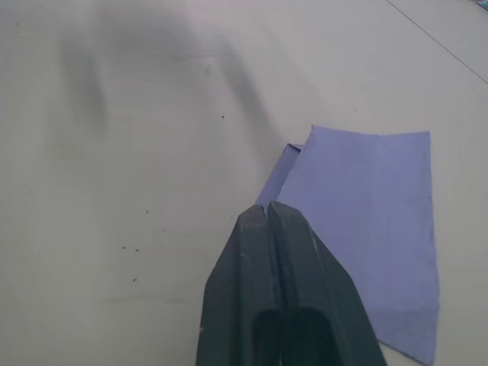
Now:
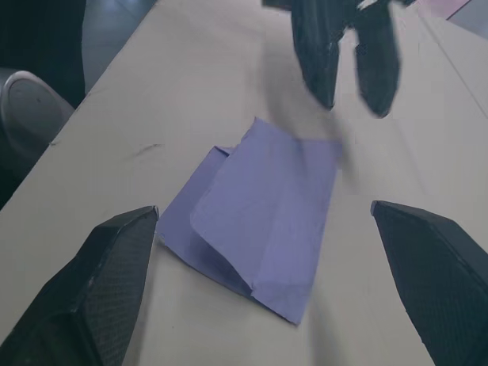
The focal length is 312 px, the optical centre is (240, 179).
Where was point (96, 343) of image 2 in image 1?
on the gripper
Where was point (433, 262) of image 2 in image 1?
on the gripper
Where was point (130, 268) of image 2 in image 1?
on the gripper
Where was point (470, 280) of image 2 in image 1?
on the gripper
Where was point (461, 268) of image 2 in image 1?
on the gripper
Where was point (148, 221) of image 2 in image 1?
on the gripper
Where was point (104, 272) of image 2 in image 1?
on the gripper
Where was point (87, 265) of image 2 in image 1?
on the gripper
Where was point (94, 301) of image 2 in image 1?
on the gripper
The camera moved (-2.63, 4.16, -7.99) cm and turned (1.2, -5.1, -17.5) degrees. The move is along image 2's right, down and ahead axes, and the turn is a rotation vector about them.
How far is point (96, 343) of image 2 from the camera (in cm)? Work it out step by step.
Same point in image 1: it moves with the camera, so can't triangulate
Depth ~ 6.1 cm
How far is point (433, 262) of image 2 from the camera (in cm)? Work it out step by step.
Same point in image 1: it moves with the camera, so can't triangulate
Depth ~ 7.2 cm
